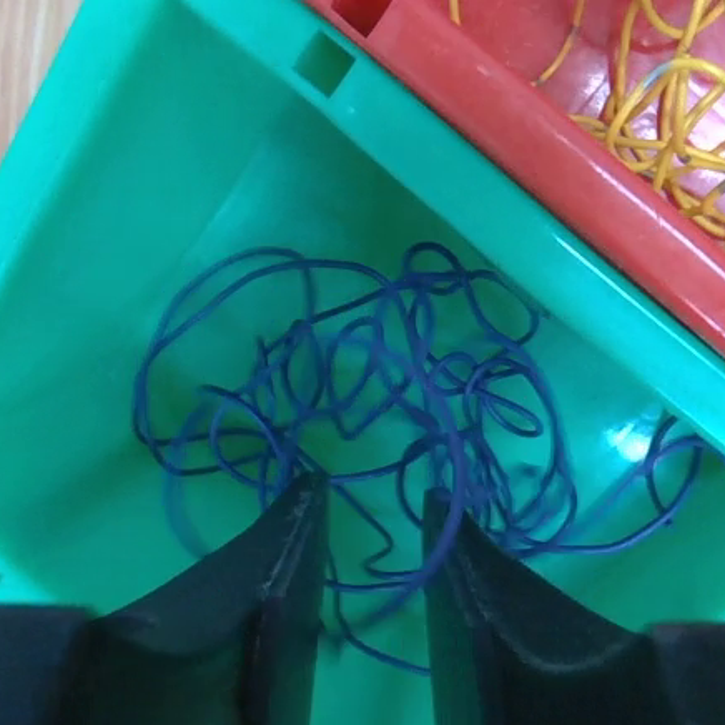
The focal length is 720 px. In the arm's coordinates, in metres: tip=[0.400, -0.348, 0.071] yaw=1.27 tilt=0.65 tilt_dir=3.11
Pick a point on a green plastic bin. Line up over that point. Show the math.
Green plastic bin: at (220, 137)
Spot straight below the gripper: (408, 436)
Gap right in the image ~ -0.036 m
Gap up in the image ~ 0.072 m
Image right, in the arm's axes = (cos(yaw), sin(yaw)) = (cos(1.27), sin(1.27)) = (0.296, 0.955)
Image up, in the arm's axes = (-sin(yaw), cos(yaw)) = (-0.955, 0.296)
Move = gap right * image right + gap up * image up = -0.036 * (0.296, 0.955) + 0.072 * (-0.955, 0.296) = (-0.079, -0.013) m
Goal = tip + move = (0.400, -0.348) + (-0.079, -0.013) = (0.321, -0.361) m
Length of the move = sqrt((-0.079)**2 + (-0.013)**2) = 0.080 m
Lined up before the move (within 0.02 m)? 0.080 >= 0.02, so no
